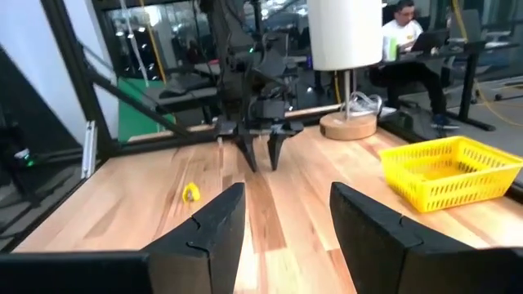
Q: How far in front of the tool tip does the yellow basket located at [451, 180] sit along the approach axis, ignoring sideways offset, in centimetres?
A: 20.4 centimetres
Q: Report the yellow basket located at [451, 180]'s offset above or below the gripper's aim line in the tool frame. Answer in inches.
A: Down 4.0 inches
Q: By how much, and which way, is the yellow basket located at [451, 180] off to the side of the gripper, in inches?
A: Right 8.9 inches
